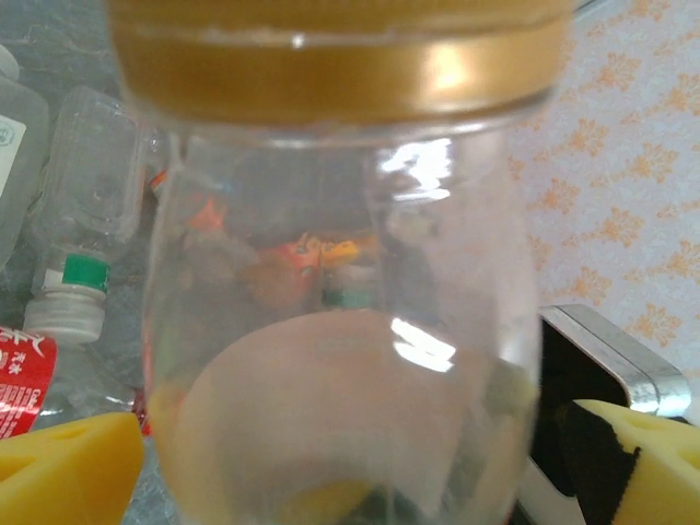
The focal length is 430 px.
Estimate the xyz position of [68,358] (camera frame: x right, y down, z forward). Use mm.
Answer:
(-181, 62, 279)

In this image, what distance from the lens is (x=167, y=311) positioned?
1.104 ft

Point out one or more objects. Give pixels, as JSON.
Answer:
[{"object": "gold cap", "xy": [339, 71]}]

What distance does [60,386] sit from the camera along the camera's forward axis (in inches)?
10.66

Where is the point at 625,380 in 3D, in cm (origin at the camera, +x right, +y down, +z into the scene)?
(7.2, 3.0, 10.9)

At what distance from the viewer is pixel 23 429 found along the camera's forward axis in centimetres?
20.6

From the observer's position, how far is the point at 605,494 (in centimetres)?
7.8

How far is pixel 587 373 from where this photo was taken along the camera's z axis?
0.390 feet

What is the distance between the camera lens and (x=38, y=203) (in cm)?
24.8

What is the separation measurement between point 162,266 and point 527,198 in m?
0.56

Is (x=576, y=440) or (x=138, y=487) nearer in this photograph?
(x=576, y=440)

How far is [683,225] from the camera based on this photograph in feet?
1.83

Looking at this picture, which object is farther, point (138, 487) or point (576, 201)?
point (576, 201)

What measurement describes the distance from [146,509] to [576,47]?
30.41 inches

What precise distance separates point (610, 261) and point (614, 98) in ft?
0.77

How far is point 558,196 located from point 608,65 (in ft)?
0.64

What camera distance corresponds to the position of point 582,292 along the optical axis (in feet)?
2.07

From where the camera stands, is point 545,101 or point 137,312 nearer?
point 137,312
